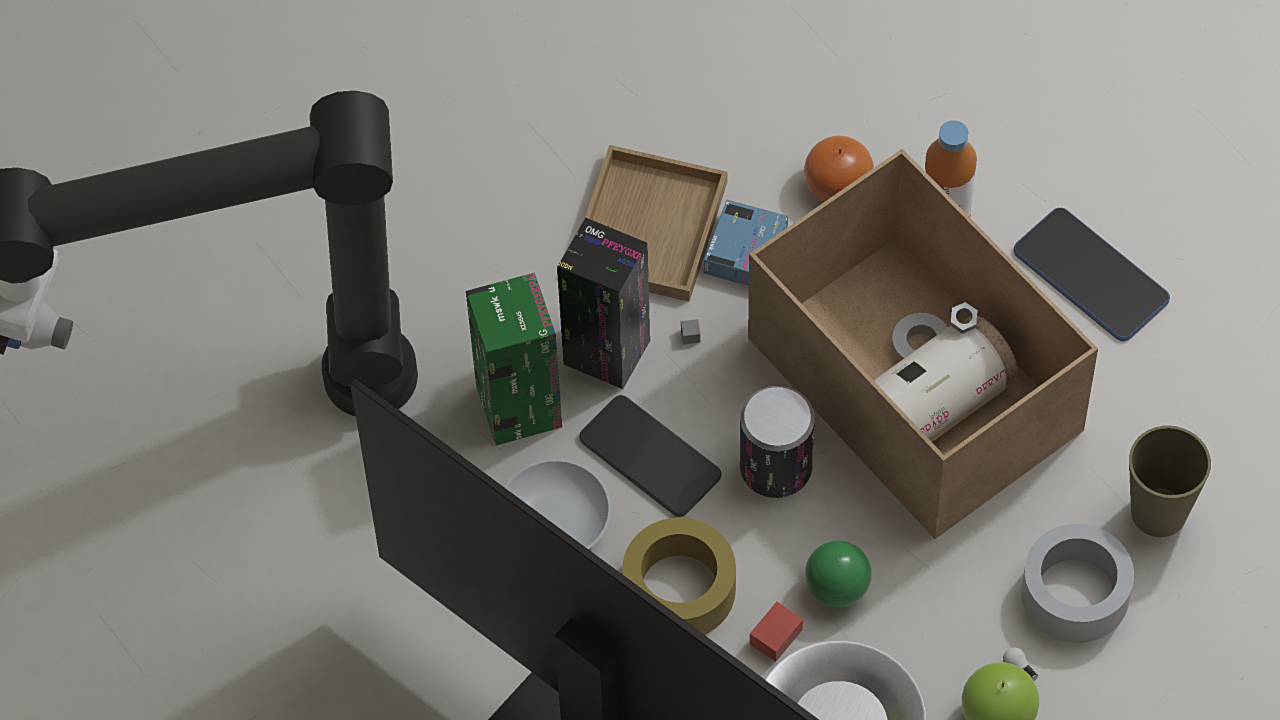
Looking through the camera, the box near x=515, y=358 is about 3.87 metres away.
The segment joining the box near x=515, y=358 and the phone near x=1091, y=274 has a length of 0.64 metres.
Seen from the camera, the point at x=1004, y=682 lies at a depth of 3.78 metres.
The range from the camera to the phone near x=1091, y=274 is 4.09 metres.
